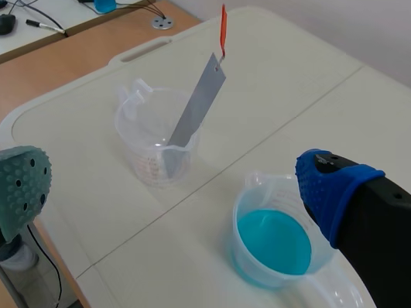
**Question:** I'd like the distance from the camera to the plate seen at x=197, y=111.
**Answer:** Estimated at 31.9 cm.

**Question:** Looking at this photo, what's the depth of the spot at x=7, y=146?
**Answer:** That's 39.8 cm.

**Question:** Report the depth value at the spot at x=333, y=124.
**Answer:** It's 44.6 cm away.

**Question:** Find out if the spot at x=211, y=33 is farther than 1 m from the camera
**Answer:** No.

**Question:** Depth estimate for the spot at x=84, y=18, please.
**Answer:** About 94.7 cm from the camera.

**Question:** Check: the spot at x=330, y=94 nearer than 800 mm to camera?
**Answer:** Yes.

